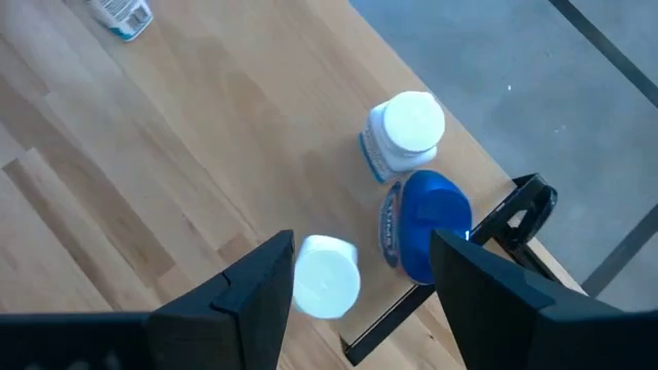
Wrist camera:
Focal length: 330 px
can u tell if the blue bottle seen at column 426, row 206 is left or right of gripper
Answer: Right.
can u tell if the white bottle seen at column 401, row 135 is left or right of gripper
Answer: Right.
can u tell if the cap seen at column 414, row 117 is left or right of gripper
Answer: Right.
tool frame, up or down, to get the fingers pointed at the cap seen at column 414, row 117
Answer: Up.
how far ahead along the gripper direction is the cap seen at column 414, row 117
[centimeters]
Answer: About 11.1 cm.
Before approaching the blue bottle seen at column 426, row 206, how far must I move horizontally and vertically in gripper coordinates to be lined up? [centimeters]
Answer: 4.2 cm to the right, then 2.2 cm down.
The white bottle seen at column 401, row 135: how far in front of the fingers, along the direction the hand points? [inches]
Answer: About 4.1 in.
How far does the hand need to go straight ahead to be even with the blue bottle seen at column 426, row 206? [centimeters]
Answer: About 7.9 cm.
